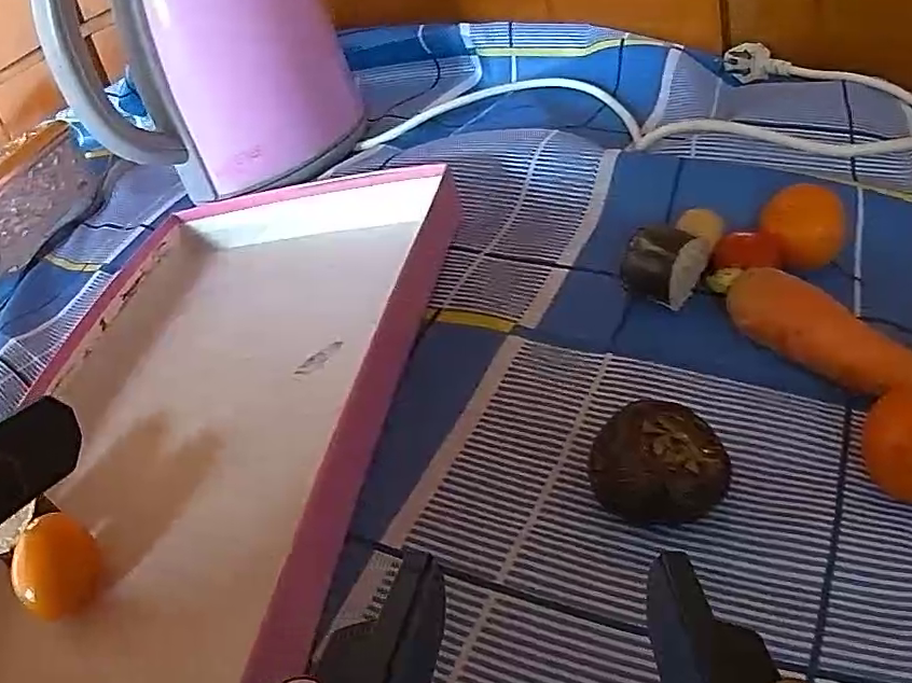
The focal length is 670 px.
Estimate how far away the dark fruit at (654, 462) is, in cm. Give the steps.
True span ≈ 4.4 cm
Edges: (586, 462), (731, 462)
Span in the image = 731 - 586 = 145 px
Depth = focal length × true span / span in the image = 670 × 4.4 / 145 = 20.3 cm
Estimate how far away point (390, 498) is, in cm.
21.8
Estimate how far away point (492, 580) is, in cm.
19.2
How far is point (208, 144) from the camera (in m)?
0.36
